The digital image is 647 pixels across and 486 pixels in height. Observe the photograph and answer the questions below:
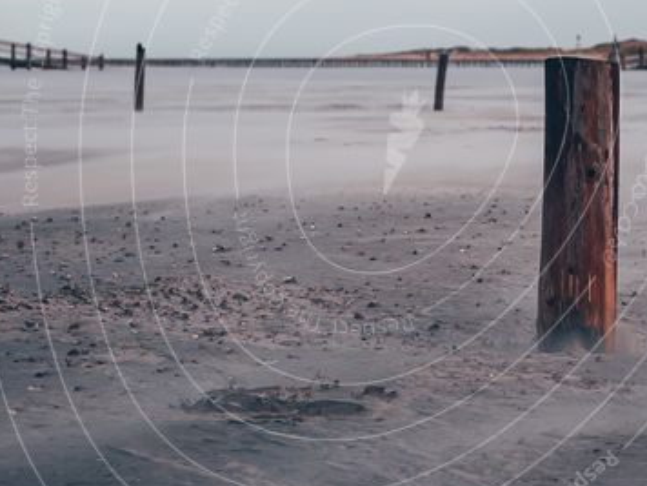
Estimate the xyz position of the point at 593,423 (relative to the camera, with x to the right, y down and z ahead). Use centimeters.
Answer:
(135, 90, 744)

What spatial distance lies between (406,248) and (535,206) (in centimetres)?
276

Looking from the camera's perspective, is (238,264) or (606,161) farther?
(238,264)

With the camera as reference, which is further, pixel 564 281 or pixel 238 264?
pixel 238 264

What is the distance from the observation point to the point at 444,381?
826 cm

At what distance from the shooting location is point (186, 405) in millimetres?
7728

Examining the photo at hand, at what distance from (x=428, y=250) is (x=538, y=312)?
3248 millimetres

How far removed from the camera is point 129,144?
903 inches

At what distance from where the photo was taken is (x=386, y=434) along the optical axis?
721 cm

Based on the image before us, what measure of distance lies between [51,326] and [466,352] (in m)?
2.61

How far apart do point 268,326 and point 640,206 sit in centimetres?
603

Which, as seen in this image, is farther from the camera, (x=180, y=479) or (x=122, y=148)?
(x=122, y=148)

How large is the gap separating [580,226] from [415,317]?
1.78 m

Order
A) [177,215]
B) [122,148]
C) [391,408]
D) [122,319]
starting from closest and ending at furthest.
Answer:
[391,408] → [122,319] → [177,215] → [122,148]

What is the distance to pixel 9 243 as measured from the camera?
1253 cm

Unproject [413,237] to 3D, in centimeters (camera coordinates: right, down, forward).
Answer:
(77, -5, 1278)

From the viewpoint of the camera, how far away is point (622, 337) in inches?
361

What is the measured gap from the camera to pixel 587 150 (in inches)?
331

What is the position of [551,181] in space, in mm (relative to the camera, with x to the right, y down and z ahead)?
(1320, -357, 8576)

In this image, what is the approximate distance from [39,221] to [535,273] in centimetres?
491

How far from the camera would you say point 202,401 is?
25.5ft

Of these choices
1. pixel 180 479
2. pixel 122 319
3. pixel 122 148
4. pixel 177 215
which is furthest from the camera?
pixel 122 148

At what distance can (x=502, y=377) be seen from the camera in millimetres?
8317
